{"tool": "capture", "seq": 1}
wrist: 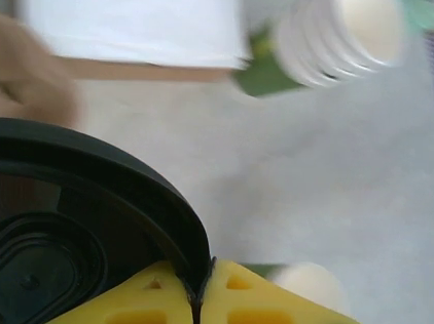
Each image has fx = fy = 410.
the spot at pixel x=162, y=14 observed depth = 350 mm
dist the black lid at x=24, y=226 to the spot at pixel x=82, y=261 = 17 mm
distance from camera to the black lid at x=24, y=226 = 93 mm
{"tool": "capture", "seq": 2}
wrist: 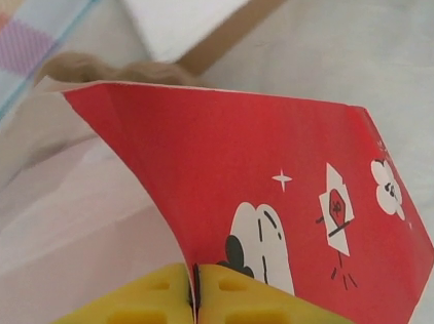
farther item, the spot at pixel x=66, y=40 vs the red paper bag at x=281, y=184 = The spot at pixel x=66, y=40
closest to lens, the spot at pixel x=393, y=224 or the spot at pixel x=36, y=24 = The spot at pixel x=393, y=224
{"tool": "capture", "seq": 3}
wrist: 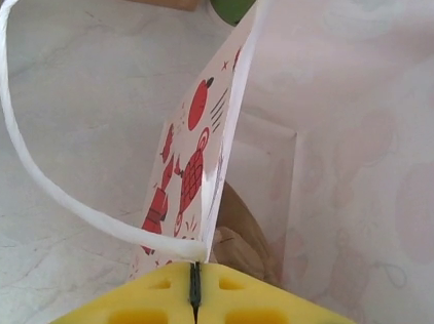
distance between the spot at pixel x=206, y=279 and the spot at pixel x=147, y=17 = 366 mm
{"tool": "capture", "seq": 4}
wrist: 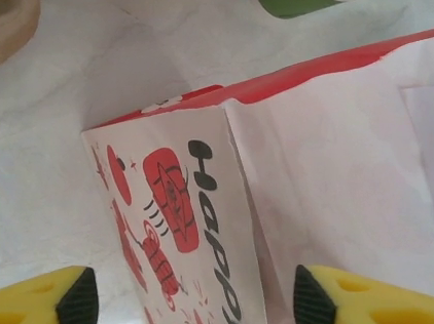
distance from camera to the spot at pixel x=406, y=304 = 74 mm
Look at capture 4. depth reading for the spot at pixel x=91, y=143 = 312 mm
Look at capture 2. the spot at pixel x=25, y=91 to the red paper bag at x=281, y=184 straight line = 639 mm
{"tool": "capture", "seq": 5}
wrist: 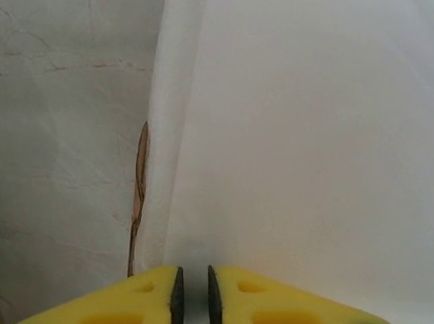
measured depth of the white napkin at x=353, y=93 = 141 mm
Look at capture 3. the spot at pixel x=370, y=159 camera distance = 277 mm
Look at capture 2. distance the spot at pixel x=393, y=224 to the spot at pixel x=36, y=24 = 584 mm
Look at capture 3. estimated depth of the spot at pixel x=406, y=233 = 240 mm
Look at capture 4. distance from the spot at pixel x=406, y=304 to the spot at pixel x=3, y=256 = 314 mm
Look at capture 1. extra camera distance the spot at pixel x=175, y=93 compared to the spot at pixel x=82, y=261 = 320 mm
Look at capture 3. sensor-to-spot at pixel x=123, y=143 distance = 354 mm
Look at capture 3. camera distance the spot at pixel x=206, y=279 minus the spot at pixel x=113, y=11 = -301 mm
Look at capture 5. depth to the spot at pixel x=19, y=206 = 143 mm
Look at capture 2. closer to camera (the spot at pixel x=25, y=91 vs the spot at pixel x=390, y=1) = The spot at pixel x=390, y=1
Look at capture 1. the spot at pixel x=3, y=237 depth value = 93 mm
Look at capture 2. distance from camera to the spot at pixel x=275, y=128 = 158 mm
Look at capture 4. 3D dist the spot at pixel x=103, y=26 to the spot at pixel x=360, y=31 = 292 mm
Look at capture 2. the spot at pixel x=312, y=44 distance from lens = 453 mm
